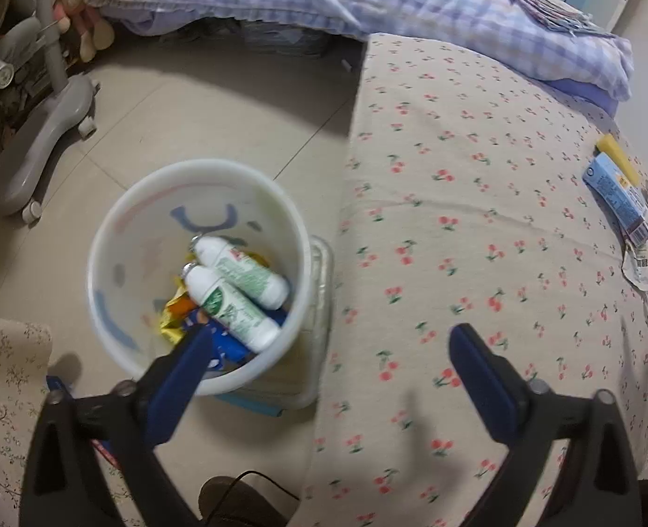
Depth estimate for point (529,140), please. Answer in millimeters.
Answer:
240 mm
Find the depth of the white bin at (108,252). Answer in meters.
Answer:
0.193 m
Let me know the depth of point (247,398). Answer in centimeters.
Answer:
31.8 cm
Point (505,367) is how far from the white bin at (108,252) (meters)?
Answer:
0.269 m
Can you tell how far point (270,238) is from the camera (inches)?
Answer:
11.4 in
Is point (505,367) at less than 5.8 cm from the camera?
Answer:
no
